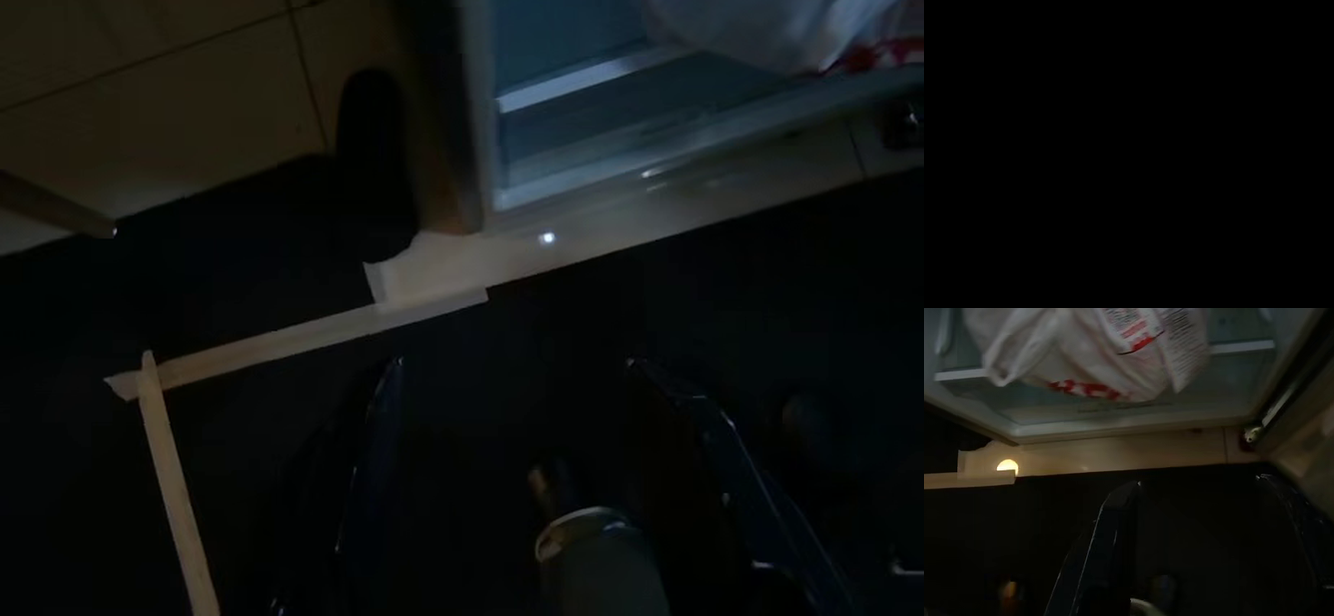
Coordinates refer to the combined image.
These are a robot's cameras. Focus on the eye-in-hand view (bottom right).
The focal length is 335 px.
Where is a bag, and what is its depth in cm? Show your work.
Pixel: (1088, 310)
Edge pixels: (963, 315), (1205, 315)
Span in pixels = 1205 - 963 = 242 px
Physical span ~ 22.7 cm
Depth = focal length * physical span / span in pixels = 335 * 22.7 / 242 = 31.4 cm
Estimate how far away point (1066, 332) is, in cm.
30.8
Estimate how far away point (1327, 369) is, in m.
0.318
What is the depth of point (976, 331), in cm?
31.1
